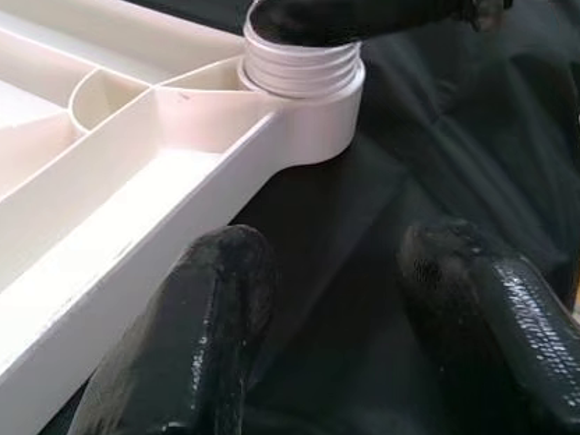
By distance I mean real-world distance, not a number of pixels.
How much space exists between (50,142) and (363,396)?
15.4 centimetres

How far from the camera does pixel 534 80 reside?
31.4 centimetres

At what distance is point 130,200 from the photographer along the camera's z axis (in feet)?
0.723

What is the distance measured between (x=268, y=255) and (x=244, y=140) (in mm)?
120

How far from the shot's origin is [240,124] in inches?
9.22

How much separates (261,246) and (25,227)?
0.421ft

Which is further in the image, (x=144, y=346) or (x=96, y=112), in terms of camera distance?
(x=96, y=112)

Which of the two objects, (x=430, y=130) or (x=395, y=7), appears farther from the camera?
(x=430, y=130)

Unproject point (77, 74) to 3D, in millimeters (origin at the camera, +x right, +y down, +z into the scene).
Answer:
(-94, -64, 249)

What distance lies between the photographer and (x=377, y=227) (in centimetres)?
24.3

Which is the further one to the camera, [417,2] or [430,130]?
[430,130]

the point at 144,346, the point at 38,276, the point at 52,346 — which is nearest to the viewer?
the point at 144,346

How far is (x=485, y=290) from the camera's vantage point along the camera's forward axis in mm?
71

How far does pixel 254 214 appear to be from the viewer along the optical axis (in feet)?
0.799

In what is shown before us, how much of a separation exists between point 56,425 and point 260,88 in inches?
5.56

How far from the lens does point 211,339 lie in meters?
0.066

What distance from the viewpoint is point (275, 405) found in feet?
0.621

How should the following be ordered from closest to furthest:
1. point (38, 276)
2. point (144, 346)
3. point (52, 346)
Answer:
point (144, 346) → point (52, 346) → point (38, 276)

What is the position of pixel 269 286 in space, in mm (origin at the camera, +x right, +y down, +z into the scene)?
(-3, 11, 92)

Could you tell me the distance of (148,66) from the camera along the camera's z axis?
28.7cm

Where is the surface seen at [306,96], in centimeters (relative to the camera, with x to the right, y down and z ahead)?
(0.7, -4.9, 22.7)

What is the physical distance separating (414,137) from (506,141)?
0.155 feet

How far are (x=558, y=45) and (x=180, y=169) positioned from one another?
0.813ft
